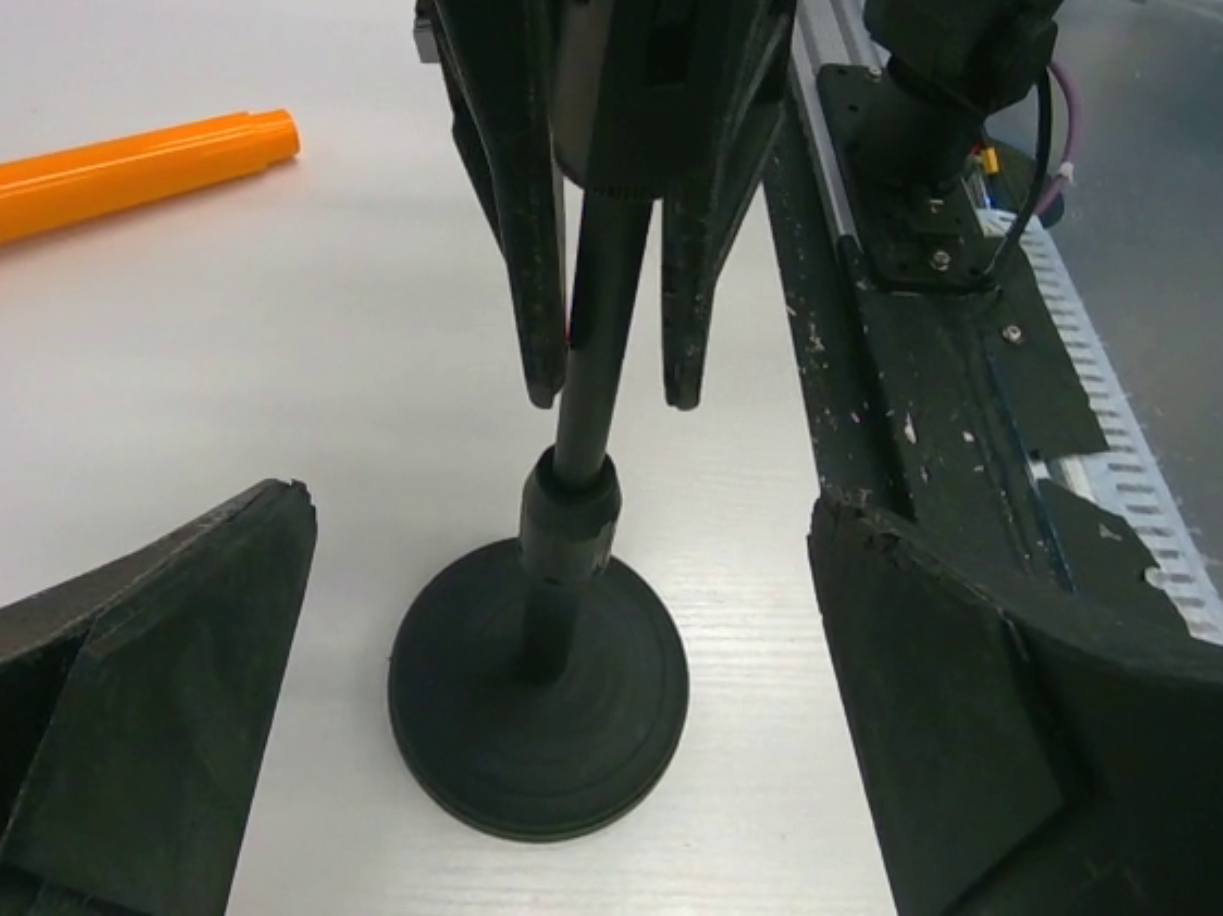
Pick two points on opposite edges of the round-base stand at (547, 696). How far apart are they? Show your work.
Actual size: about 10.7 cm
Opposite edges: (390, 666), (683, 722)
Size in pixels = sqrt((683 - 390)^2 + (722 - 666)^2) = 298 px
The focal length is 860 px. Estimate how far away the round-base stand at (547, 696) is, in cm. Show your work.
Distance = focal length * actual size / size in pixels = 860 * 10.7 / 298 = 30.9 cm
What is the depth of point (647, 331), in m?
0.425
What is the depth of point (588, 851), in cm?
28.5
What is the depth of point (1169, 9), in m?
0.672
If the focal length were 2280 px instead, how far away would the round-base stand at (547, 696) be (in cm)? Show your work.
Distance = focal length * actual size / size in pixels = 2280 * 10.7 / 298 = 81.9 cm
